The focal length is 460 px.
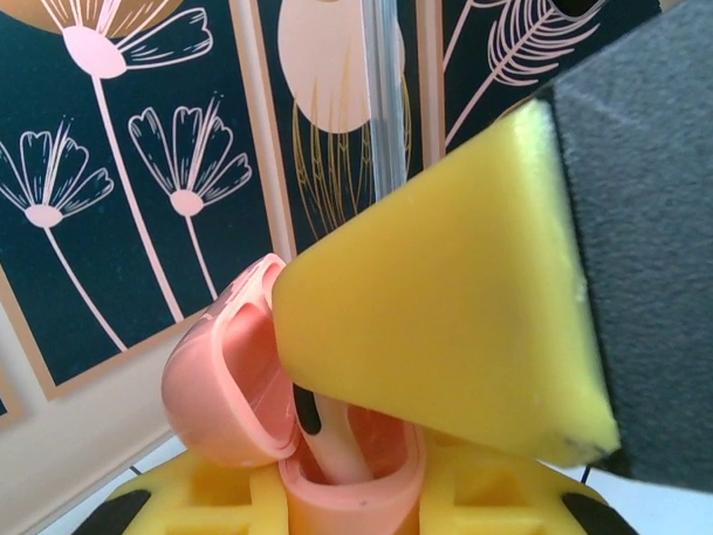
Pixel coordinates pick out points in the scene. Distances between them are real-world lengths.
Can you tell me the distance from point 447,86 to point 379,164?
0.170m

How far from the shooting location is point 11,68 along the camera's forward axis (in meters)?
0.383

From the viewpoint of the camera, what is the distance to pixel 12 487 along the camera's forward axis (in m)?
0.436

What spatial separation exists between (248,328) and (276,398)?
0.49 inches

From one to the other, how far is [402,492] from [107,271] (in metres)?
0.493

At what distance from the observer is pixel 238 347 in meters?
0.070

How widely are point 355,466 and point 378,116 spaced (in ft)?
2.513

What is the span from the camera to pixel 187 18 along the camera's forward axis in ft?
1.631

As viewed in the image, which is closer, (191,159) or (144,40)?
(144,40)

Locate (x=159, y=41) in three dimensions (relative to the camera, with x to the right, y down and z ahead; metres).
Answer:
(-0.205, -0.235, 0.477)

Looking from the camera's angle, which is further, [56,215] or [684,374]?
[56,215]

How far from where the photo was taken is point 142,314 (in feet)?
1.689

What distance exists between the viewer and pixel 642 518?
1.284ft

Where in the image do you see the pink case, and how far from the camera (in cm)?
(226,392), 5.6 cm

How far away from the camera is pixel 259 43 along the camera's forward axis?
1.890 feet

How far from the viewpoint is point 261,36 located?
577 millimetres

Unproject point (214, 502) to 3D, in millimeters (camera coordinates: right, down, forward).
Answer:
(-21, 34, 66)

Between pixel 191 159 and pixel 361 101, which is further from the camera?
pixel 361 101
